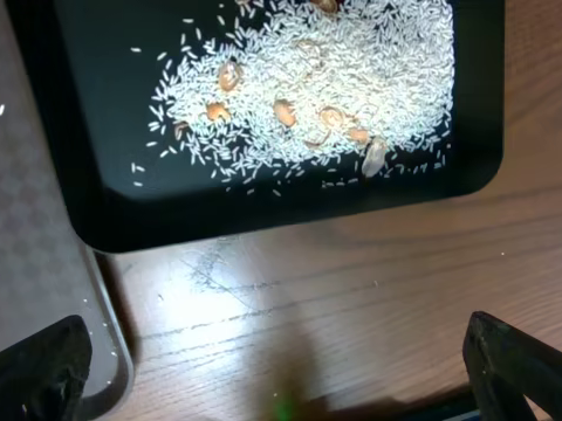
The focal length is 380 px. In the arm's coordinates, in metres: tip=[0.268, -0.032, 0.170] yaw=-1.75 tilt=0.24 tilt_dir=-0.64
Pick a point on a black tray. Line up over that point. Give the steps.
Black tray: pixel (94, 81)
Where the gripper would land: (242, 204)
Error right in the picture ≈ -0.094 m
Error up in the picture ≈ 0.083 m
Picture right, in the arm's axes = (cos(yaw), sin(yaw)) = (cos(-1.75), sin(-1.75)) = (-0.178, -0.984)
Picture up, in the arm's axes = (-sin(yaw), cos(yaw)) = (0.984, -0.178)
Move = error right × picture right + error up × picture up = -0.094 × (-0.178, -0.984) + 0.083 × (0.984, -0.178) = (0.098, 0.078) m
Target = tip + move = (0.268, -0.032) + (0.098, 0.078) = (0.366, 0.046) m
Length of the move = √(0.098² + 0.078²) = 0.125 m
Already lined up (within 0.02 m)? 0.125 ≥ 0.02, so no
